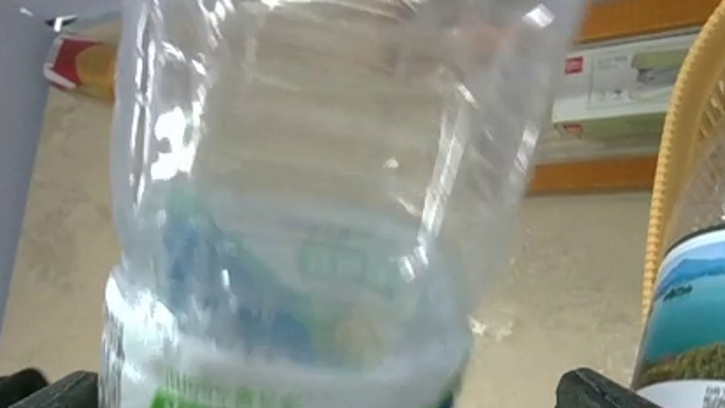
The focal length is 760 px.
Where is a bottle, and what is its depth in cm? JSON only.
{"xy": [332, 106], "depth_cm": 10.6}
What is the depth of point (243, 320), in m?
0.110
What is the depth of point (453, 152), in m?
0.109
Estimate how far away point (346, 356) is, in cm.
11.3
